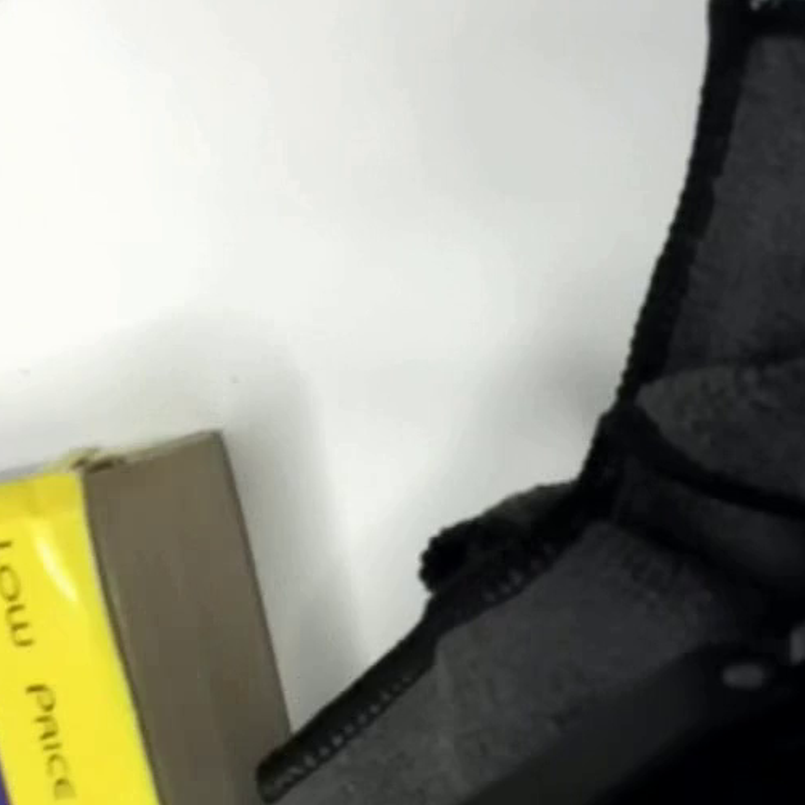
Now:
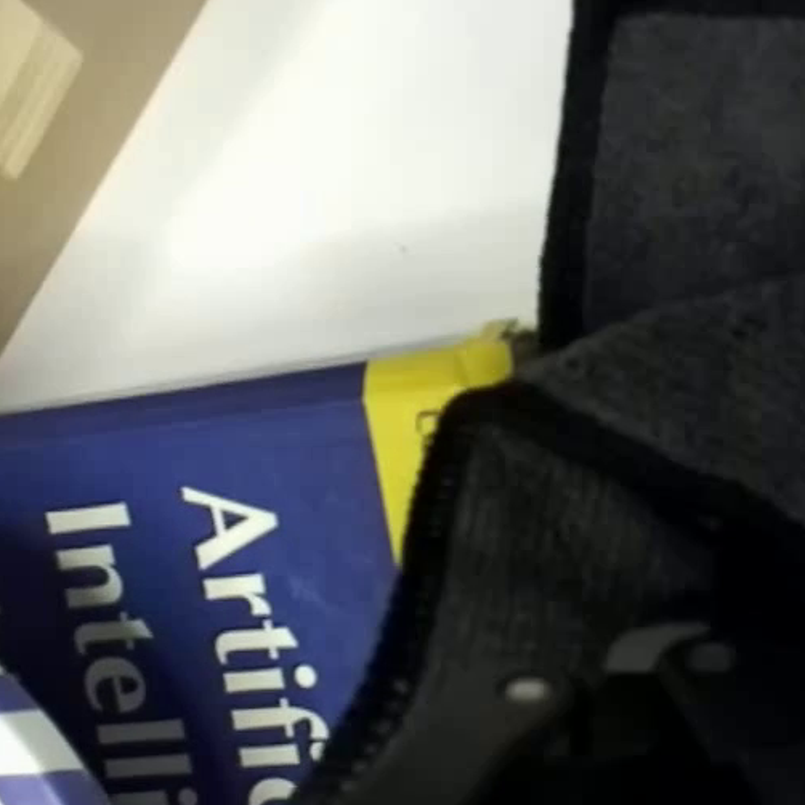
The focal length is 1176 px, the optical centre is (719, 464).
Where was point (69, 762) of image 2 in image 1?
out of view
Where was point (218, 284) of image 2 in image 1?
out of view
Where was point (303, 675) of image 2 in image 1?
out of view
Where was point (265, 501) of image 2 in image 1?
out of view
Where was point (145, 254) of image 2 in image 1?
out of view
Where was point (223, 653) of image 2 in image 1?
out of view
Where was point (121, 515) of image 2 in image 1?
out of view
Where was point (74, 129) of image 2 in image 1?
out of view
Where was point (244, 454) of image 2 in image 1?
out of view
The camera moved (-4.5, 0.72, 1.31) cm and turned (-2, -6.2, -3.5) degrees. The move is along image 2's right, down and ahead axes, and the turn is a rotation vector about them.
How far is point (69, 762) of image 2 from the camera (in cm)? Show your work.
Match in image 1: out of view, so can't triangulate
Estimated depth ≈ 15.7 cm
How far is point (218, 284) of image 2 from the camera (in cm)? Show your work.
Match in image 1: out of view, so can't triangulate
Estimated depth ≈ 22.7 cm
